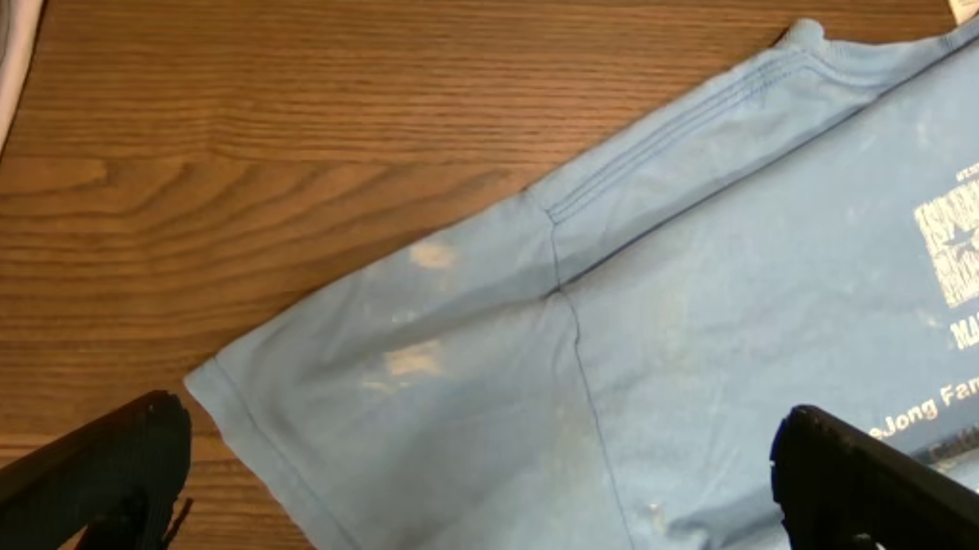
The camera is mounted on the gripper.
<question>Still short of the fabric at (812, 246) after the jaws advance 40 cm straight ahead? (Y/N)</question>
<answer>N.</answer>
<question>How much do the fingers need to go left or right to get in line with the fabric at (812, 246) (centimetres)? No need to be exact.</question>
<answer>Right 15 cm.</answer>
